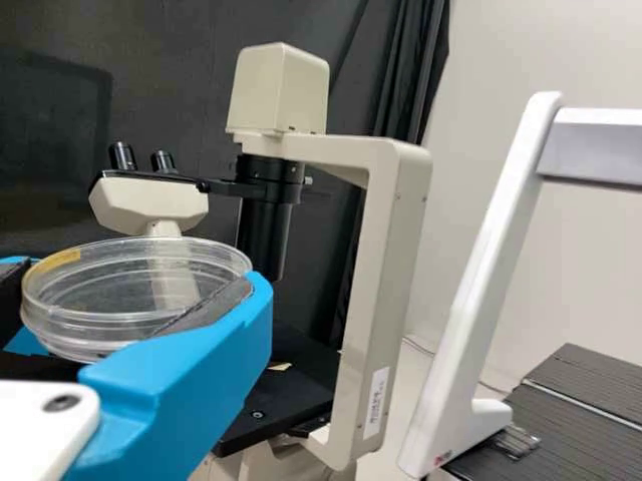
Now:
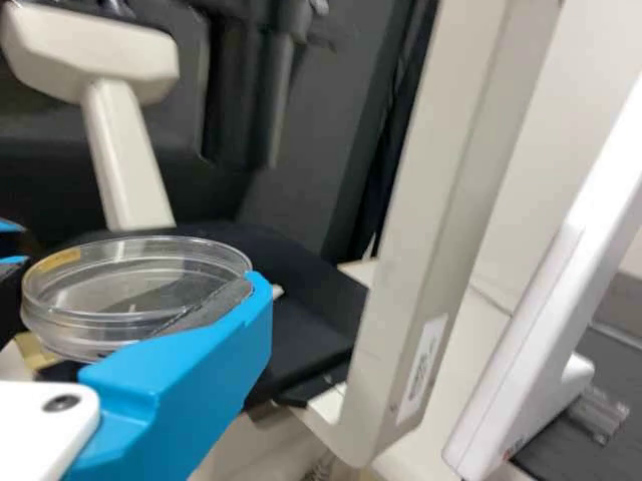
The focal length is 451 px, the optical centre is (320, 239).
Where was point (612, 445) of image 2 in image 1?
[524, 461]
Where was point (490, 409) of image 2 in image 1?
[421, 426]
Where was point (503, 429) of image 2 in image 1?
[429, 438]
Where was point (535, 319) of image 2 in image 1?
[441, 365]
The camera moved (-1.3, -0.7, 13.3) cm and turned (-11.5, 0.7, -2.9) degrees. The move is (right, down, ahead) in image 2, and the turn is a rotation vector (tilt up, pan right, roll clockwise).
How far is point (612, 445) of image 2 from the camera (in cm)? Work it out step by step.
Match in image 1: (524, 461)
Lens distortion: small
Without the rotation = (524, 461) rotated by (11.5, -0.7, 2.9) degrees = (494, 365)
Parallax in x = 494 - 612 = -118 px
Pixels from centre = 494 - 320 = 174 px
Depth = (focal length * move right - pixels from centre * move ahead) / parallax = (451 * (-1.3) - 174 * 13.3) / (-118) = (-586.3 - 2314.2) / (-118) = -2900.5 / (-118) = 24.6 cm
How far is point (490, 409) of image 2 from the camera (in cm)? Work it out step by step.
Match in image 1: (421, 426)
Lens distortion: small
Without the rotation = (421, 426) rotated by (11.5, -0.7, 2.9) degrees = (403, 331)
Parallax in x = 403 - 490 = -87 px
Pixels from centre = 403 - 320 = 83 px
Depth = (focal length * move right - pixels from centre * move ahead) / parallax = (451 * (-1.3) - 83 * 13.3) / (-87) = (-586.3 - 1103.9) / (-87) = -1690.2 / (-87) = 19.4 cm
